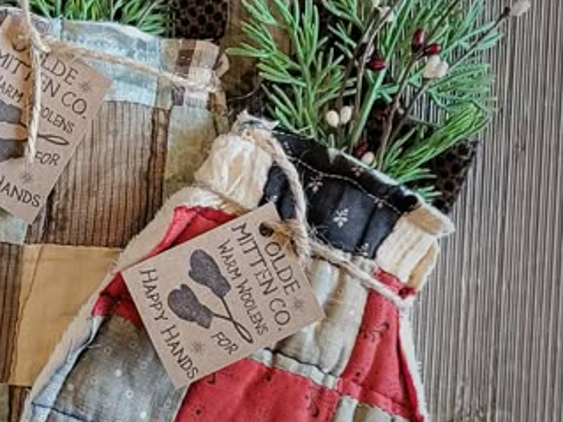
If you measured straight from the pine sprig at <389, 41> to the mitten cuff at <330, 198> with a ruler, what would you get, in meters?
0.071 m.
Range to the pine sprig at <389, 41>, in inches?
23.6 in.
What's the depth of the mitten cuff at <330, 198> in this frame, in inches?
22.9 in.
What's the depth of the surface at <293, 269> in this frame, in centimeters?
57.5 cm.
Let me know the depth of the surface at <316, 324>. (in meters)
0.582 m.
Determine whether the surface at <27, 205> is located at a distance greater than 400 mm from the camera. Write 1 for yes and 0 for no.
1
